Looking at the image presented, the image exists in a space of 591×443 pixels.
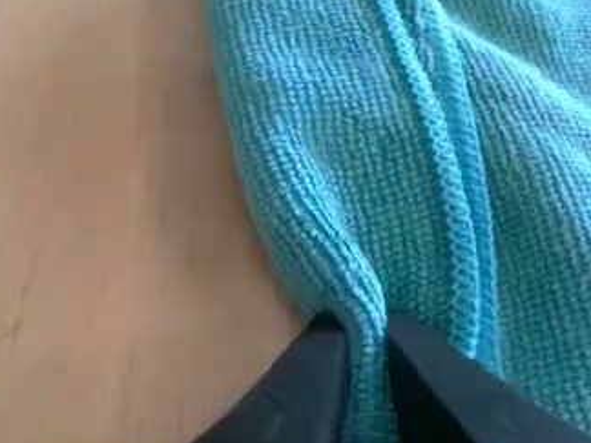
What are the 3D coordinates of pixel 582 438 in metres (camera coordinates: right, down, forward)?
(0.030, 0.023, 0.061)

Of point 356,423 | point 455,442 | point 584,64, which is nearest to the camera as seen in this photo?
point 455,442

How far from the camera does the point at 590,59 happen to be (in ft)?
0.47

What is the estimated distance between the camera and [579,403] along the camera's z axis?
0.10m

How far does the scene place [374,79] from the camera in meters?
0.12

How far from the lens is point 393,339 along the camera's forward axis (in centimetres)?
9.1

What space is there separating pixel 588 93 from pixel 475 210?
0.170 feet

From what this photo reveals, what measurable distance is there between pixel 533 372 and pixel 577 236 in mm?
27

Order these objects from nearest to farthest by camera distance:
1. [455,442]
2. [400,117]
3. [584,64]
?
[455,442]
[400,117]
[584,64]

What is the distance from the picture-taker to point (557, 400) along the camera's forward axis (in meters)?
0.10

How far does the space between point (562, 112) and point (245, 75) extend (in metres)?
0.07

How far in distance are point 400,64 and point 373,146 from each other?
0.02 meters

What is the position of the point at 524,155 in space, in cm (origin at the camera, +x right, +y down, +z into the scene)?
(4.6, -1.3, 11.7)

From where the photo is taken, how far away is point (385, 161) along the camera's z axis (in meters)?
0.11

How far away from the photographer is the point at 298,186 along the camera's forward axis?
0.11m

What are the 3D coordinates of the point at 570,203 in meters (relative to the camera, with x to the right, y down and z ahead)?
(0.052, -0.003, 0.111)

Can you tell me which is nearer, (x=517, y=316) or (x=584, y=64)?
(x=517, y=316)

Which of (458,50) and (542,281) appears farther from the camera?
(458,50)

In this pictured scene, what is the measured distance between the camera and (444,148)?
0.367 ft

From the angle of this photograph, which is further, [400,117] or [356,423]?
[400,117]

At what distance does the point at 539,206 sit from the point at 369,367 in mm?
48

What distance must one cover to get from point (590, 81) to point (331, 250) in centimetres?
8.4

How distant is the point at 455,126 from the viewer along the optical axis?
0.12 meters
